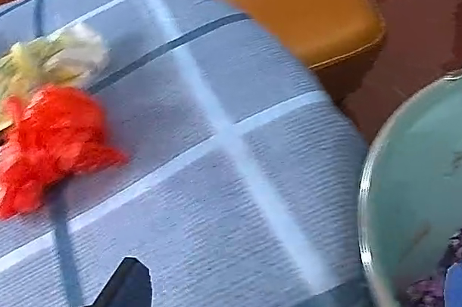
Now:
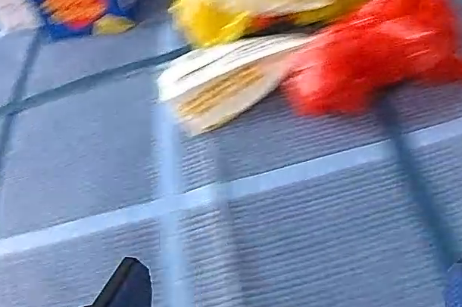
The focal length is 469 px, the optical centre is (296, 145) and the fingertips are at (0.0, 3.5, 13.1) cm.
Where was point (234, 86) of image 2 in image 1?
out of view
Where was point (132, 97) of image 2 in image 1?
out of view
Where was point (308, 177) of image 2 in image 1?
[2, 269]
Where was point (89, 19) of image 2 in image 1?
out of view
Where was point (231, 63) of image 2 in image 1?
out of view
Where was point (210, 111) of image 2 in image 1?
out of view
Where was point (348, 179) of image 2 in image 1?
[24, 267]
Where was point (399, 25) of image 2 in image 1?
[41, 134]
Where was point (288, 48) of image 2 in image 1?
out of view
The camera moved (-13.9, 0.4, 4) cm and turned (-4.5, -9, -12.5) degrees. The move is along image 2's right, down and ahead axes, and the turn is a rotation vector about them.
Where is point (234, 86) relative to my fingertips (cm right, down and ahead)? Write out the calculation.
Match in image 1: out of view, so can't triangulate
Depth: about 22.2 cm
Right of the camera = (x - centre x) * depth / focal length = (234 - 296) * 22.2 / 469 = -2.9 cm
Down from the camera = (y - centre y) * depth / focal length = (86 - 145) * 22.2 / 469 = -2.8 cm
From the fingertips = (right, down, depth) - fingertips = (-2.9, -2.8, 22.2) - (0.0, 3.5, 13.1) = (-2.9, -6.3, 9.1) cm
Is that point where the fingertips would close? no
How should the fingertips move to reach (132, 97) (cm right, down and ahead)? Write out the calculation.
Match in image 1: out of view, so can't triangulate
Depth: about 24.6 cm
Right of the camera: about -9.0 cm
Down from the camera: about -2.7 cm
From the fingertips = (right, down, depth) - fingertips = (-9.0, -2.7, 24.6) - (0.0, 3.5, 13.1) = (-9.0, -6.2, 11.5) cm
Is that point where the fingertips would close? no
